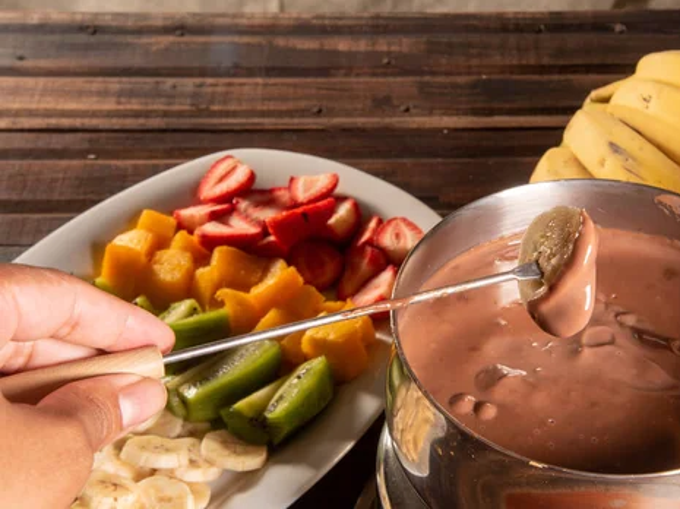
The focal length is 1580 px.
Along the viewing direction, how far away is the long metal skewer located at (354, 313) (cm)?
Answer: Approximately 55.5 centimeters.
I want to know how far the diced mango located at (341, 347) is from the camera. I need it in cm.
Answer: That's 71.5 centimeters.
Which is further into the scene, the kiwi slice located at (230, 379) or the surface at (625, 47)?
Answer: The surface at (625, 47) sits farther back.
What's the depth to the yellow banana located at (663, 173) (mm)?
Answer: Close to 732 millimeters.
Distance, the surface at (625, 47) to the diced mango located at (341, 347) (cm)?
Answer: I get 30.5 centimeters.
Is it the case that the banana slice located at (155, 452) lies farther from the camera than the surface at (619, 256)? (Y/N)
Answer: Y.
